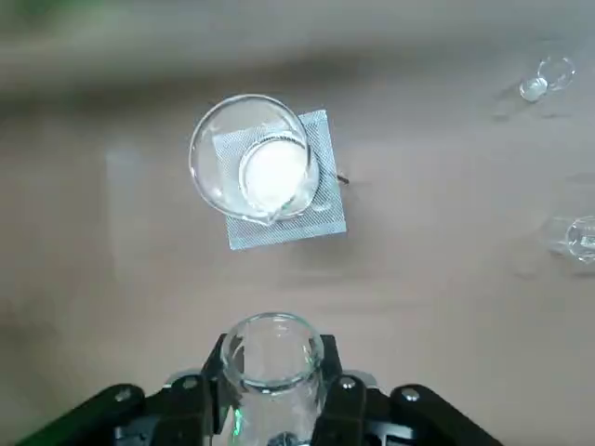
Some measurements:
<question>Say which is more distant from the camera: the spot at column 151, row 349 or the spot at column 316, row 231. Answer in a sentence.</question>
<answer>From the camera's viewpoint, the farther of the spot at column 151, row 349 and the spot at column 316, row 231 is the spot at column 151, row 349.</answer>
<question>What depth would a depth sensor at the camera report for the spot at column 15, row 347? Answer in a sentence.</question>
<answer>Measured from the camera, the spot at column 15, row 347 is 0.584 meters away.</answer>
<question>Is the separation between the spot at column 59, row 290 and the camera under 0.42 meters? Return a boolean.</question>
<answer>false</answer>
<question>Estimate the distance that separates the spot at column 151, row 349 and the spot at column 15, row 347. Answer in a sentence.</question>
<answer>The distance from the spot at column 151, row 349 to the spot at column 15, row 347 is 0.239 meters.</answer>
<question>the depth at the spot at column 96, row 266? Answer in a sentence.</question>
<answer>The spot at column 96, row 266 sits 0.558 meters from the camera.</answer>
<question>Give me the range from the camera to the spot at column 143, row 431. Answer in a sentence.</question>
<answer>The distance between the lens and the spot at column 143, row 431 is 0.096 meters.</answer>
